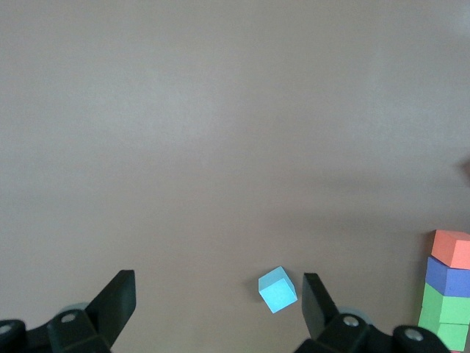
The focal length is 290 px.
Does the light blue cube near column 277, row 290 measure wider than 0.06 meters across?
yes
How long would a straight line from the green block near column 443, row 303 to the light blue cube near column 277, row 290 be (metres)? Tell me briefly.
Looks like 0.345 meters.
